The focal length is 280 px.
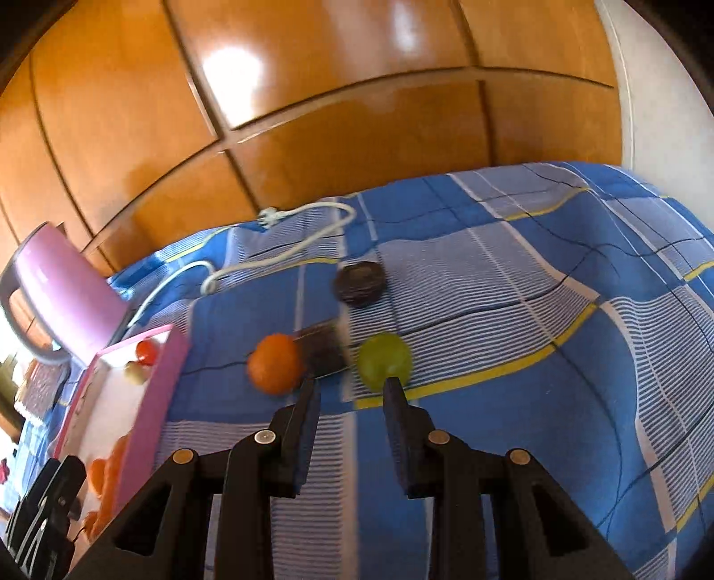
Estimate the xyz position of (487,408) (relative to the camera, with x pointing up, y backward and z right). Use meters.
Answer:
(-0.051, -0.123, 0.071)

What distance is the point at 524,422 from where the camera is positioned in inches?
4.32

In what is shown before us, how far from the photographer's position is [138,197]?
346mm

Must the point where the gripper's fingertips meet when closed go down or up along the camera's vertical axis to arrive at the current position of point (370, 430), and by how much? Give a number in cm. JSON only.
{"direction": "down", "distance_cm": 2.8}

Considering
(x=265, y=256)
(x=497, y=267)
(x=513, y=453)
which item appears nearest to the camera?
(x=513, y=453)

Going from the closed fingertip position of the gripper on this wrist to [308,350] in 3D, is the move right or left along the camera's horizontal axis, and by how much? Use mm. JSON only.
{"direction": "left", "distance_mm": 25}

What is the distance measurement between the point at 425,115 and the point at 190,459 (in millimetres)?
430

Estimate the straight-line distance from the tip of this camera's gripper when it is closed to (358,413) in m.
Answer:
0.029

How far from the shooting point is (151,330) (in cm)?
23.0

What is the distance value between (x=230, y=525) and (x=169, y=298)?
373 mm

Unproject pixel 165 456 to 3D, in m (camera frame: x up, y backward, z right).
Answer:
(-0.110, -0.151, -0.139)

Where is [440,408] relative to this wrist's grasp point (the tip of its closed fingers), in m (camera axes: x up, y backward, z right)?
(-0.015, -0.004, 0.047)

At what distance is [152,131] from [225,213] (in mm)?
201

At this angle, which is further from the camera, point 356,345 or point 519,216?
point 519,216

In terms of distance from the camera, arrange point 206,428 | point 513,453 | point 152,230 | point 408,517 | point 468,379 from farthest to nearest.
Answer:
point 152,230 > point 206,428 > point 468,379 > point 408,517 > point 513,453

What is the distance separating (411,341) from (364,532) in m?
0.118

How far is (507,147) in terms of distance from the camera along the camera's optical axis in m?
0.328

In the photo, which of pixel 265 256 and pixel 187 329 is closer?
pixel 187 329

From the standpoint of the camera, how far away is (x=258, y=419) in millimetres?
161

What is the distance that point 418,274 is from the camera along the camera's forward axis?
8.45 inches

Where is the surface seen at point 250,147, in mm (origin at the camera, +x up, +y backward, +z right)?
(237, -328, -144)

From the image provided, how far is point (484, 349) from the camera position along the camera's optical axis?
149mm

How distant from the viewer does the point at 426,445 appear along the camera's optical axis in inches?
2.87

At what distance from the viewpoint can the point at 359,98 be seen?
290 mm

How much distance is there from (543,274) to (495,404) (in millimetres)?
117

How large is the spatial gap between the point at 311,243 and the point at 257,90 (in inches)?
9.58

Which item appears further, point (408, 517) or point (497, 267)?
point (497, 267)
